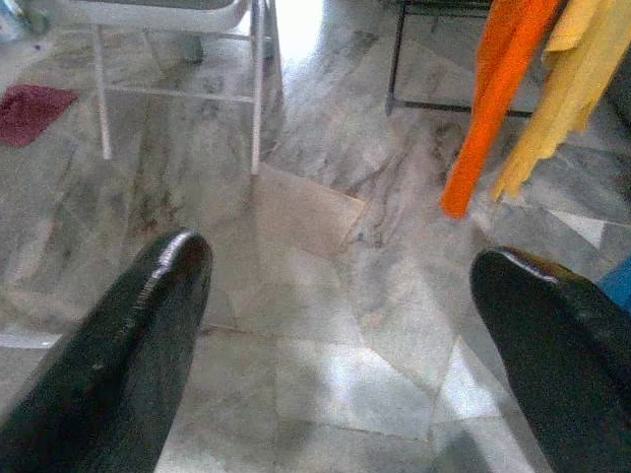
What depth would a depth sensor at the camera report for the point at (246, 286), in centimeters? Tell me briefly. Answer: The depth of the point at (246, 286) is 86.3 centimetres.
Which is nearer in depth, the point at (437, 332) or the point at (482, 285)? Use a full sentence. Answer: Depth-wise, of the point at (437, 332) and the point at (482, 285), the nearer is the point at (482, 285).
depth of the point at (553, 423)
(in centimeters) Use a full sentence. Answer: The range from the camera to the point at (553, 423) is 7.4 centimetres.
closer one? the point at (531, 142) / the point at (284, 170)
Use a full sentence. Answer: Weighing the point at (531, 142) against the point at (284, 170) for camera distance, the nearer is the point at (531, 142).
